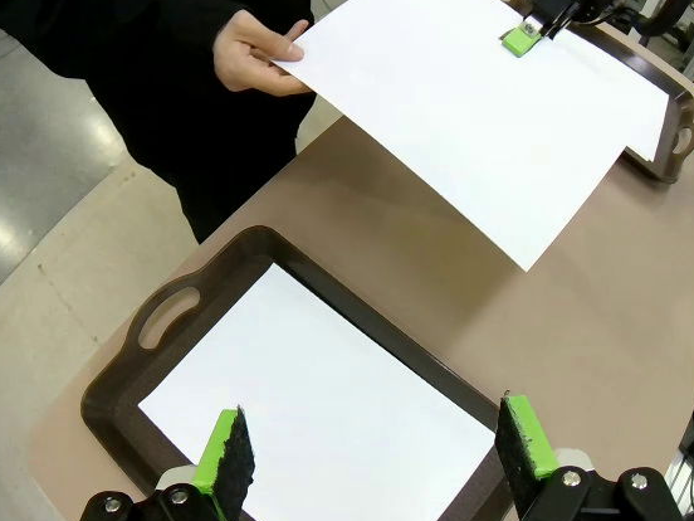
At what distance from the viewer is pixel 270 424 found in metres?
0.421

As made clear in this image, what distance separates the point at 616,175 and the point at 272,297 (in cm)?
49.9

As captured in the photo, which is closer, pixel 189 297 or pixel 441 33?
pixel 441 33

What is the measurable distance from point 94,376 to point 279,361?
0.669ft

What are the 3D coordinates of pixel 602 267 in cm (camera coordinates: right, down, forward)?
(31.7, 0.7, 50.5)

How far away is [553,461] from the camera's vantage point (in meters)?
0.099

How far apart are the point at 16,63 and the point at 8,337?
1.693 meters

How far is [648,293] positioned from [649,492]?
1.709 ft

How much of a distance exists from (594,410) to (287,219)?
16.18 inches

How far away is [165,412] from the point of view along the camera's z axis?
42.1 cm

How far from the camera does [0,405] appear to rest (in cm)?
119.4

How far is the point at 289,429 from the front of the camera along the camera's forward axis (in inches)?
16.50

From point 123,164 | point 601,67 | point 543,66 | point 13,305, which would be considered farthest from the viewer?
point 123,164

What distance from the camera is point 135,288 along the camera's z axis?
4.606ft

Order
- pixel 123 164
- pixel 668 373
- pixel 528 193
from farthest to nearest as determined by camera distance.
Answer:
pixel 123 164, pixel 668 373, pixel 528 193

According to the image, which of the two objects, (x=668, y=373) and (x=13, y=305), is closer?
(x=668, y=373)

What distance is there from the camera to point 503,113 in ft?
1.199

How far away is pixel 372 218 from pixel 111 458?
396mm

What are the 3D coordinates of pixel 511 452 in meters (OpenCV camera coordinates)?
(0.047, 0.055, 0.118)

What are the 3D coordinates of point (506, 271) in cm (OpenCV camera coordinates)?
(18.2, 1.2, 49.9)

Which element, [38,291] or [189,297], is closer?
[189,297]

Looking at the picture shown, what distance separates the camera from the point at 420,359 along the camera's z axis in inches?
17.24

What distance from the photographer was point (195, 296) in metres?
0.466
